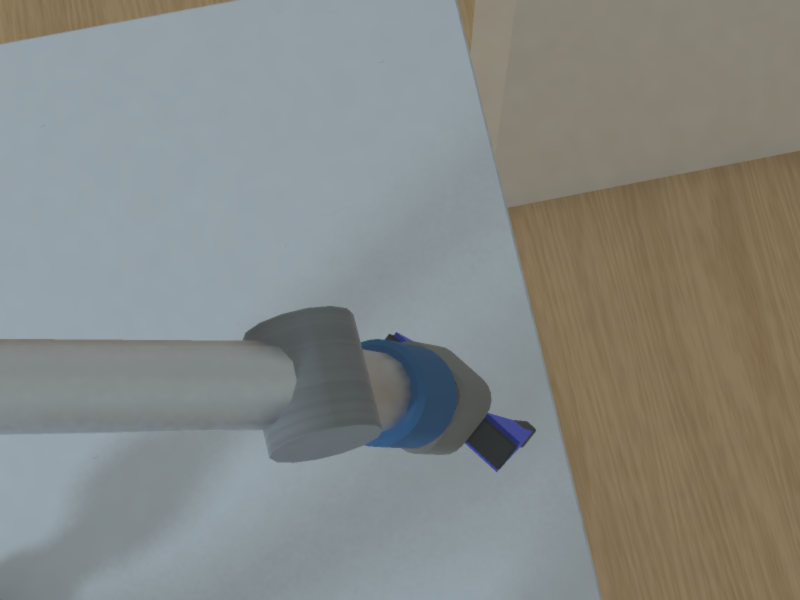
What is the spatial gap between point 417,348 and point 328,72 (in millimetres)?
628

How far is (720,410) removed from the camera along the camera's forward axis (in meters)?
2.192

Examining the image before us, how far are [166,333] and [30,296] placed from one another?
113mm

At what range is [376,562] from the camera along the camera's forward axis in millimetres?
1370

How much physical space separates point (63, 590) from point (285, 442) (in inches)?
24.50

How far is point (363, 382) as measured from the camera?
81.1cm

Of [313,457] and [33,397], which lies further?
[313,457]

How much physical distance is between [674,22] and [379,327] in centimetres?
59.7

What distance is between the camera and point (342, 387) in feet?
2.625

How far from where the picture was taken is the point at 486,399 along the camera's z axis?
950 mm

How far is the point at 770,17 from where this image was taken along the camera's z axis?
74.15 inches

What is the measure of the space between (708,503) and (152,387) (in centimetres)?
148.4

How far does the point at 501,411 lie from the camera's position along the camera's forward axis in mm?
1406

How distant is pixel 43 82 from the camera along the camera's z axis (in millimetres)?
1491

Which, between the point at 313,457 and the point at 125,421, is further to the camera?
the point at 313,457

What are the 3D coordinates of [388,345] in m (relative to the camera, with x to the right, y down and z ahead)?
(-0.006, 0.022, 0.888)

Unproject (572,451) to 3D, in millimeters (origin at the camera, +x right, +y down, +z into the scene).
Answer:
(208, 182, 2176)

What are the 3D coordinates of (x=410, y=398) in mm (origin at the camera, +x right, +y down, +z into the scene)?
(5, 48, 879)

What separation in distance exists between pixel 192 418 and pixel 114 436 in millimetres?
636

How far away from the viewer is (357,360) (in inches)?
32.03

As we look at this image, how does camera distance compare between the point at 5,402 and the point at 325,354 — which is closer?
the point at 5,402
